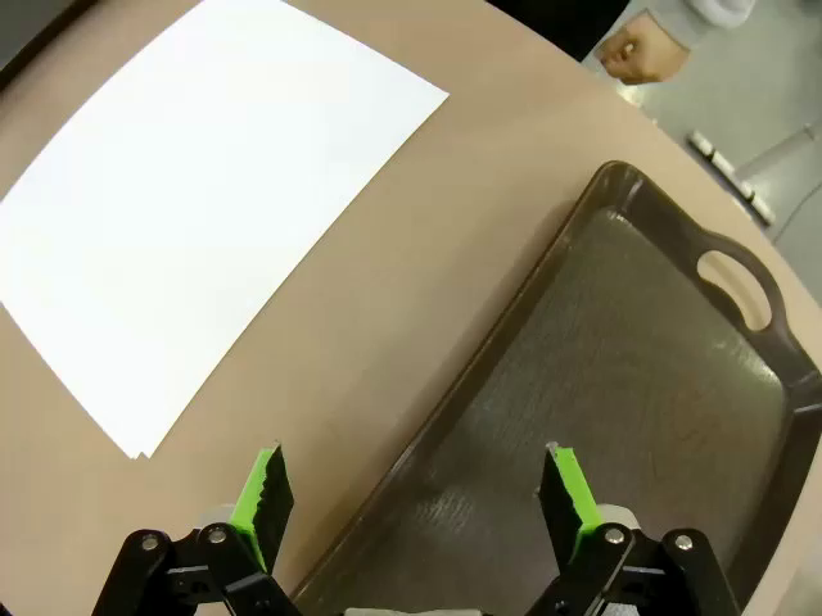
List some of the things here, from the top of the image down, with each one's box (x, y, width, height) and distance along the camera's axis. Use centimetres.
1. white paper sheet: [0, 0, 447, 457], 24.6 cm
2. dark tray: [295, 163, 527, 453], 26.8 cm

